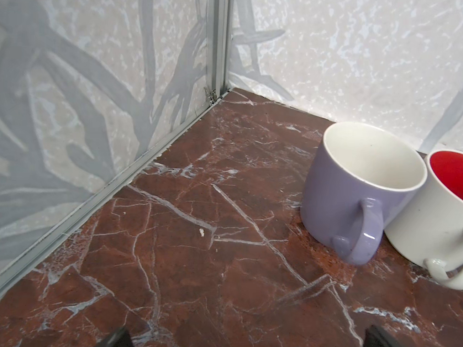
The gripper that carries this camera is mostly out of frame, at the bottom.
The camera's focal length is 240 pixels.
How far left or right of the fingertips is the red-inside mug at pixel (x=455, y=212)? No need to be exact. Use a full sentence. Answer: The side-to-side move that centers the gripper on the red-inside mug at pixel (x=455, y=212) is 7 inches right.
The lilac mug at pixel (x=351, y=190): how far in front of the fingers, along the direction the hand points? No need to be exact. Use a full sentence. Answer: The axial distance from the jaws to the lilac mug at pixel (x=351, y=190) is 4 inches.
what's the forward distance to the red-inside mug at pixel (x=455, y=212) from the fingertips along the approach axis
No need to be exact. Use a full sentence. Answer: The along-axis distance from the fingertips to the red-inside mug at pixel (x=455, y=212) works out to 4 inches.
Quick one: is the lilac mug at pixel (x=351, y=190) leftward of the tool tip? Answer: No.
